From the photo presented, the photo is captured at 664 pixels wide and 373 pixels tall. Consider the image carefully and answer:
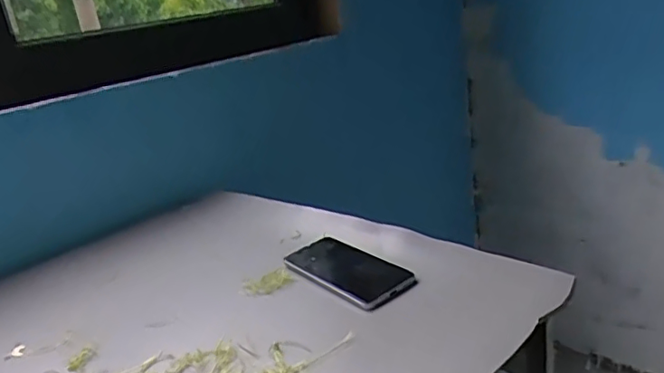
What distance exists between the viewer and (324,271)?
63.2 centimetres

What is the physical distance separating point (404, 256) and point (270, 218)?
24.0cm

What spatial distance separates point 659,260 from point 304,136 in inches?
37.61

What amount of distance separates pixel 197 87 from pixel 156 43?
41.2cm

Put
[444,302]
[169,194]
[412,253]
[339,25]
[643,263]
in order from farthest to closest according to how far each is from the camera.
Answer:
[643,263], [339,25], [169,194], [412,253], [444,302]

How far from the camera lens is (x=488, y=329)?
52.7 cm

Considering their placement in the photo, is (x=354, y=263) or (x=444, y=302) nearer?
(x=444, y=302)

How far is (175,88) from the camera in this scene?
3.080 ft

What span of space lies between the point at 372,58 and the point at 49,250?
0.691 metres

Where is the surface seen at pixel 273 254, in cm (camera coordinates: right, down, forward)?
(-7.4, 8.7, 70.5)

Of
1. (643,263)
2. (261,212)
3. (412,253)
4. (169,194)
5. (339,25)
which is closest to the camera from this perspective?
(412,253)

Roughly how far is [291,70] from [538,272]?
866 millimetres

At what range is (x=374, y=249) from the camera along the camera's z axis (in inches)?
25.95

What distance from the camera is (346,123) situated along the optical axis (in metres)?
1.431

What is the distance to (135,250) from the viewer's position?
0.781m

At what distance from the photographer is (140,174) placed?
94.2 centimetres

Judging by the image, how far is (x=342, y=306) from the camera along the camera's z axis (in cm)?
57.5

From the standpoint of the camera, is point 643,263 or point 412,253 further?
point 643,263

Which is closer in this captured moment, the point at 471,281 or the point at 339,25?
the point at 471,281

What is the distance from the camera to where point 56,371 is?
53.6cm

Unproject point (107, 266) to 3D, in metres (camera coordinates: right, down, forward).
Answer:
(-0.306, 0.109, 0.759)

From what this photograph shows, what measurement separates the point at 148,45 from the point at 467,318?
1.068 meters

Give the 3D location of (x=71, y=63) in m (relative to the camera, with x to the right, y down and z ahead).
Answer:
(-0.651, -0.307, 1.393)
